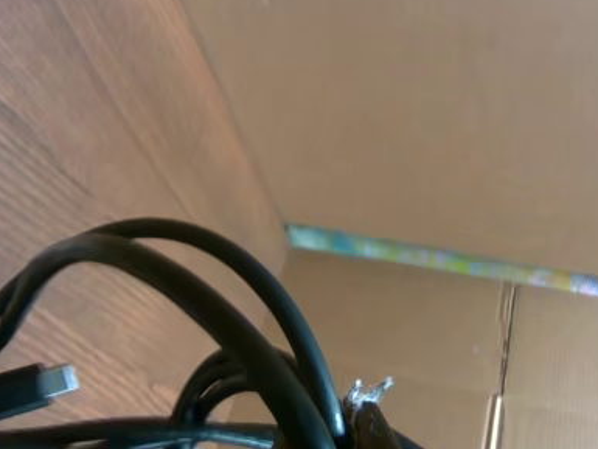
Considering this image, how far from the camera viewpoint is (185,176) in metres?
0.666

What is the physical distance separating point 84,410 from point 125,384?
0.202 feet

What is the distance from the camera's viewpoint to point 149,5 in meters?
0.568

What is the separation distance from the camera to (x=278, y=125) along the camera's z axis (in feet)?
2.465

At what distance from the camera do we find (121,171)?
561mm

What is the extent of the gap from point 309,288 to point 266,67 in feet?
1.498

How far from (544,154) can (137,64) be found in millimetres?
492

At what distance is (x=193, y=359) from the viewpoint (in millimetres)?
740

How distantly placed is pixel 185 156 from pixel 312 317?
419mm

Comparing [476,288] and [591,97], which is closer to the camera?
[591,97]

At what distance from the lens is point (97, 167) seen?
528 millimetres

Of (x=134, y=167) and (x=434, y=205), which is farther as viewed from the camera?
(x=434, y=205)

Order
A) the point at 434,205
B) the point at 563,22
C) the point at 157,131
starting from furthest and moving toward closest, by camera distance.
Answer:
the point at 434,205 → the point at 157,131 → the point at 563,22

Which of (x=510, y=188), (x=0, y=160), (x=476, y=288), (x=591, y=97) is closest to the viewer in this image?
(x=0, y=160)

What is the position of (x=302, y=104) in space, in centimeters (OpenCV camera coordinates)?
(0.6, -16.3, 70.0)

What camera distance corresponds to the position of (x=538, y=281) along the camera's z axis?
865mm

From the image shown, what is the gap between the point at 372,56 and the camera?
0.591 m

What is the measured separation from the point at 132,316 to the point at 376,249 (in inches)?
19.72

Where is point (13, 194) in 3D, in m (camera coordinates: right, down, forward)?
(-0.237, -0.024, 0.444)

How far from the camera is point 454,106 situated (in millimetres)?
609

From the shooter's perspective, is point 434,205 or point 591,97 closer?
point 591,97

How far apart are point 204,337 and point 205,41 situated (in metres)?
0.413

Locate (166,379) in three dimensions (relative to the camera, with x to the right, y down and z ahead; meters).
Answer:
(-0.175, 0.208, 0.685)
